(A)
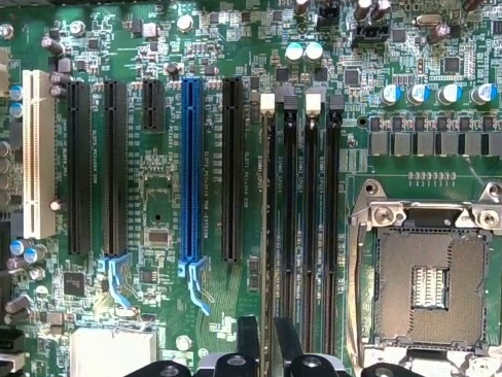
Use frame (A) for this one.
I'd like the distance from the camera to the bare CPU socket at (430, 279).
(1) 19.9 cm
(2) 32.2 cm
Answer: (1)
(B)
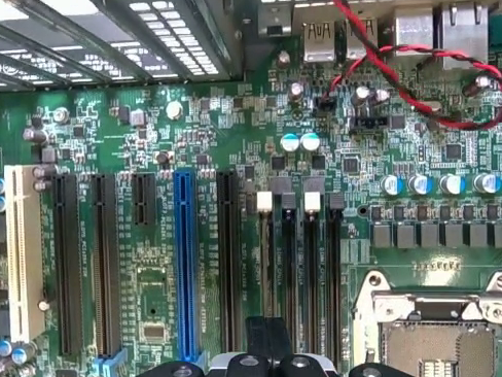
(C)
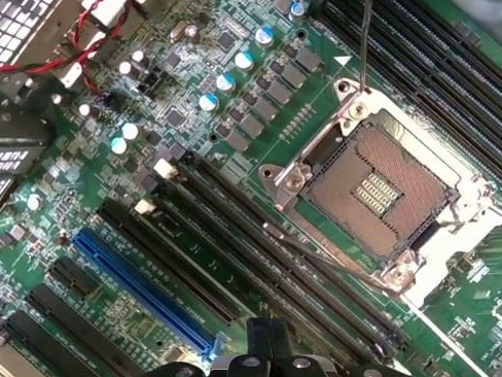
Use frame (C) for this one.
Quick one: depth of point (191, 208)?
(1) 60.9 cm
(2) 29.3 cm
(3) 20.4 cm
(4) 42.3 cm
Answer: (3)
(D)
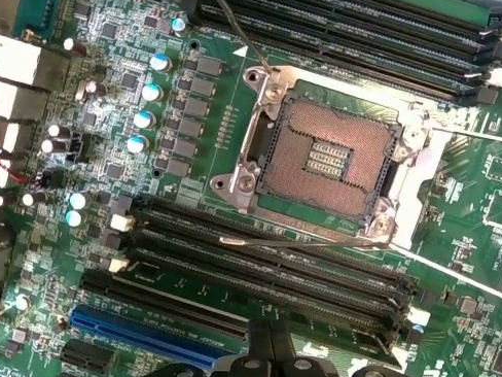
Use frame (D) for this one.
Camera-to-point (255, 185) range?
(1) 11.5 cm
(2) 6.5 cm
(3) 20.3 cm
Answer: (3)
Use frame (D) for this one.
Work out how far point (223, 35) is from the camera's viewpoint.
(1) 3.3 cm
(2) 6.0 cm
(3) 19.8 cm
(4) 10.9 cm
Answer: (3)
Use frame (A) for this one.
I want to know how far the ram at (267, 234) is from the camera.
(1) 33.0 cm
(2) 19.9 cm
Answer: (2)
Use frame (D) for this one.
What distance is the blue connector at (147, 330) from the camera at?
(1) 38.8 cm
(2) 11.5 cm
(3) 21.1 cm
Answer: (3)
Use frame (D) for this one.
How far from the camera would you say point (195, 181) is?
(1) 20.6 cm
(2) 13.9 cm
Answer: (1)
